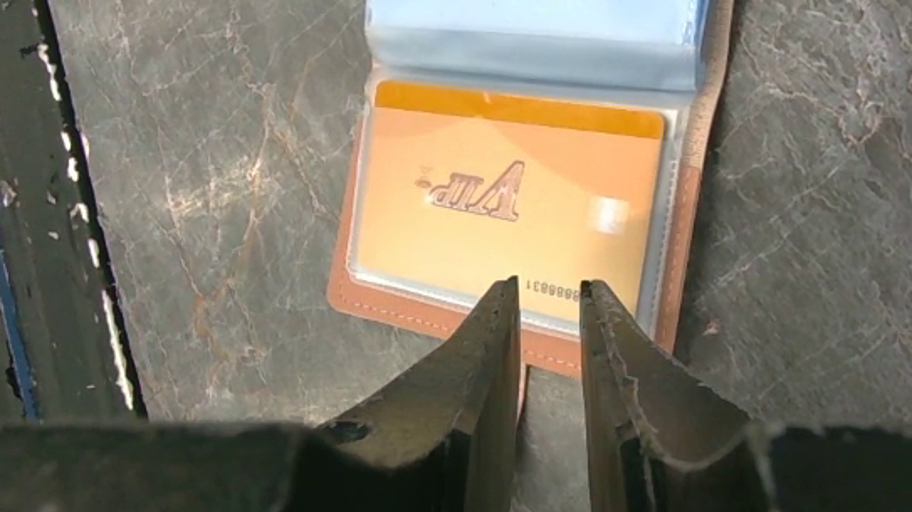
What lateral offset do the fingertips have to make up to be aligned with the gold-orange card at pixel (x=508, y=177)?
1.1 centimetres to the left, more or less.

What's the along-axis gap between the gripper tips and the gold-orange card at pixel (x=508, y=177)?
4.4 centimetres from the fingertips.

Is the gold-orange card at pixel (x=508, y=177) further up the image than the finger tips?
Yes.

